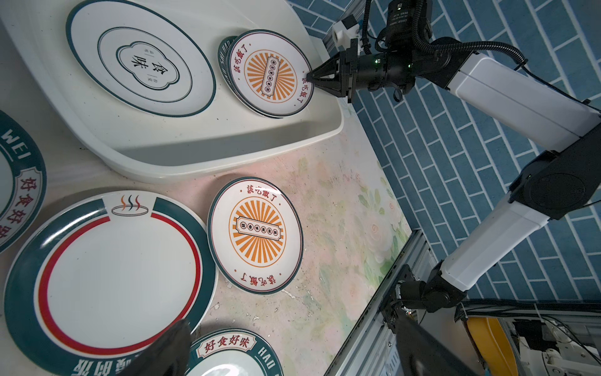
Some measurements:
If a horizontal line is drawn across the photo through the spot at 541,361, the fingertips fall above it.
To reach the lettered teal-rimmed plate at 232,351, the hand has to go left.
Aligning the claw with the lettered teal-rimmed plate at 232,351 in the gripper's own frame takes 0.076 metres left and 0.197 metres down.
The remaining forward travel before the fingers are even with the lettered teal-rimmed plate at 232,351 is 0.107 metres.
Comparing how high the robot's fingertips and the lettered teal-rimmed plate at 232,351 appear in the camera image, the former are higher.
